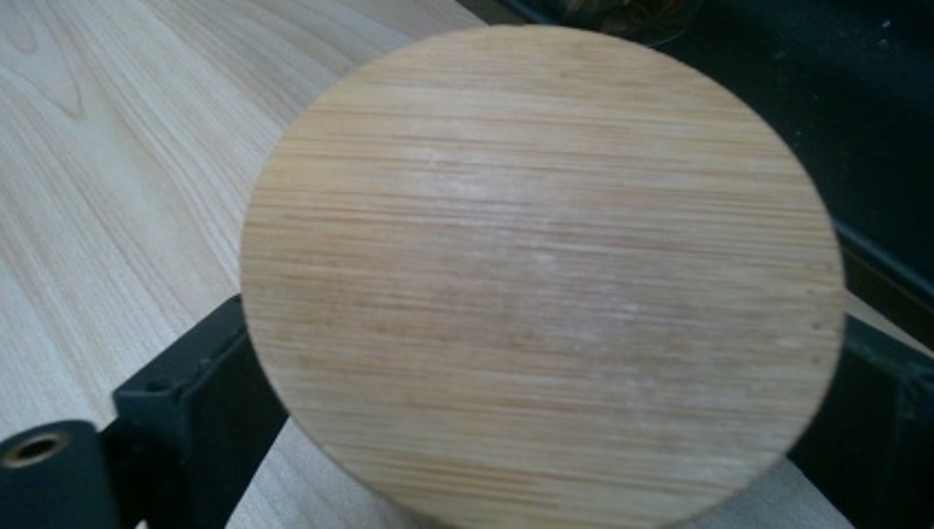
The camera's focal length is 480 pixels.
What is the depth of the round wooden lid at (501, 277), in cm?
4.7
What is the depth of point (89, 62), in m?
0.19
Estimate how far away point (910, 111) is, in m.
0.16
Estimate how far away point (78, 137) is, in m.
0.17
